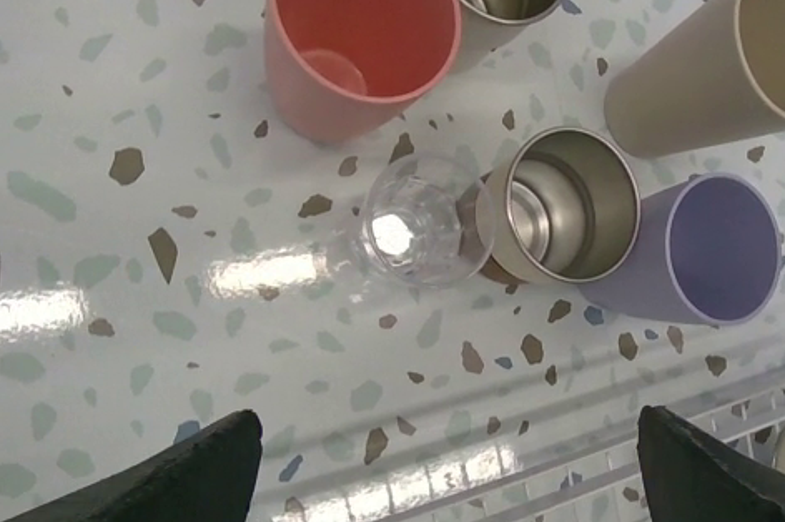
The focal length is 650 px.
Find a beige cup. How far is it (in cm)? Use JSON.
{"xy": [729, 82], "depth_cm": 31.9}
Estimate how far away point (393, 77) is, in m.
0.326
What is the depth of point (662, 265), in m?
0.316
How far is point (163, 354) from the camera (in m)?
0.316
